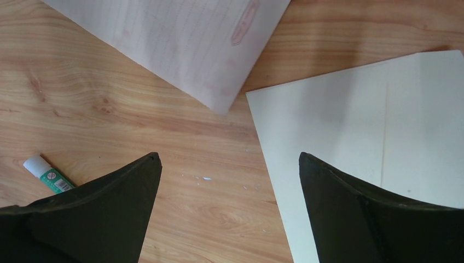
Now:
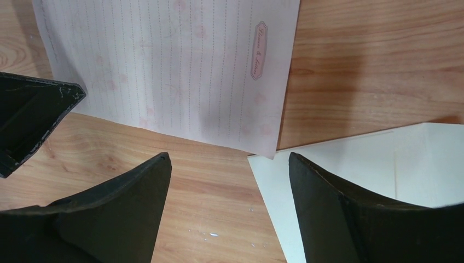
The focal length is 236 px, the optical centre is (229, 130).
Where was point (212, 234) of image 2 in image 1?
[205, 178]
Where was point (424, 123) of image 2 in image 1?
[418, 53]
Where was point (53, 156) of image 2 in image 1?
[44, 100]
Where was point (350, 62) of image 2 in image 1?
out of view
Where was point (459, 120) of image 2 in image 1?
[450, 49]
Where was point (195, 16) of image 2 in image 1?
out of view
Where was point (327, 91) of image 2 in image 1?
[328, 21]
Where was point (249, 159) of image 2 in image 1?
[248, 95]
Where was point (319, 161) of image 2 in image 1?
[315, 96]
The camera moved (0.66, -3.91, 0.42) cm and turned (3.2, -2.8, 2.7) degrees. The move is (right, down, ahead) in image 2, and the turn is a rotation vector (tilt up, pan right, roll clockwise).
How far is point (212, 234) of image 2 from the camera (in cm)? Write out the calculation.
Match in image 1: (205, 178)
Lens distortion: small
Corrected for the turn = (205, 178) rotated by (-3.2, 2.8, -2.7) degrees = (219, 193)
Disparity in y = 193 - 234 = -41 px
Pixels from centre = 193 - 130 = 63 px
Depth = (focal length × move down - pixels from centre × move ahead) / disparity = (236 × (-3.91) - 63 × 0.42) / (-41) = (-922.76 - 26.46) / (-41) = -949.22 / (-41) = 23.2 cm
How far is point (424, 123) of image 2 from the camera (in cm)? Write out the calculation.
Match in image 1: (418, 53)
Lens distortion: small
Corrected for the turn = (418, 53) rotated by (-3.2, 2.8, -2.7) degrees = (430, 55)
Disparity in y = 55 - 123 = -68 px
Pixels from centre = 55 - 130 = -75 px
Depth = (focal length × move down - pixels from centre × move ahead) / disparity = (236 × (-3.91) - (-75) × 0.42) / (-68) = (-922.76 - (-31.5)) / (-68) = -891.26 / (-68) = 13.1 cm
